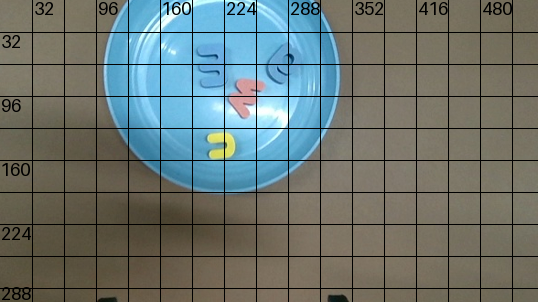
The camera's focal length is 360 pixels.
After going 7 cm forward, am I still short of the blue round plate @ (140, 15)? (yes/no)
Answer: Yes
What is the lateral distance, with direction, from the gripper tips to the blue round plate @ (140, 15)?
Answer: 7.7 cm left
